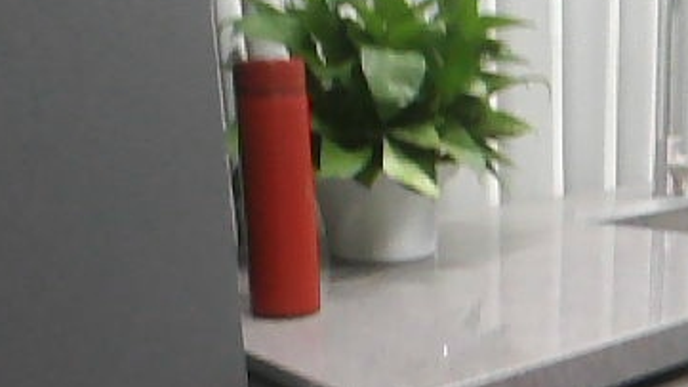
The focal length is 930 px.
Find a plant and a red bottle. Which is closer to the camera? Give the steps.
Plant: pixel (387, 81), depth ≈ 104.4 cm
Red bottle: pixel (275, 187), depth ≈ 89.3 cm
Comparison: 89.3 < 104.4
Closer to the camera: red bottle
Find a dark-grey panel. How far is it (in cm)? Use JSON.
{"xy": [6, 302], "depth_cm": 50.7}
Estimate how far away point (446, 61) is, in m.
1.11
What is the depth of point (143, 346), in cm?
56.7
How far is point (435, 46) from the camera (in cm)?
110.4
